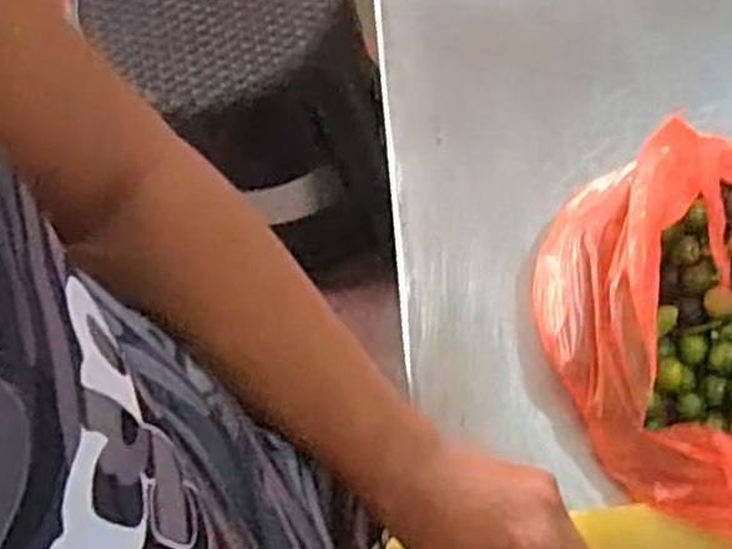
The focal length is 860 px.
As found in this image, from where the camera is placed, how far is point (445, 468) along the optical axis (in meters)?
0.494

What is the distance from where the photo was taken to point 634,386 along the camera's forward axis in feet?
1.751

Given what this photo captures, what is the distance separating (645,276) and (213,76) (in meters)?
0.596

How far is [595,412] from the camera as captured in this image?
21.51 inches

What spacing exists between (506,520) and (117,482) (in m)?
0.288

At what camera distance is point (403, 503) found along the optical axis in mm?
485

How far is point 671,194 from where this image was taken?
0.529 meters

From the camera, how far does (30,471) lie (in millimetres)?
195

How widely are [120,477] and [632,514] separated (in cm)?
40.1

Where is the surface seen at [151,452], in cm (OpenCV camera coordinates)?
(-5.8, 4.9, 24.5)

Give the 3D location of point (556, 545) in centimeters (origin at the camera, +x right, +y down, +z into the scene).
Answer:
(10.3, 14.5, 45.4)

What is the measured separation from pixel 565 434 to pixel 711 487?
106 millimetres

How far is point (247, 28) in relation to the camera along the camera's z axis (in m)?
0.983

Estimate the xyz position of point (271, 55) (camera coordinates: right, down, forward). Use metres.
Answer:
(-0.102, -0.242, 0.957)

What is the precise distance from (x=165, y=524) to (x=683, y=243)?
437 millimetres

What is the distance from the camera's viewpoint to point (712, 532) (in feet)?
1.678

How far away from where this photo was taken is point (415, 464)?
491 mm
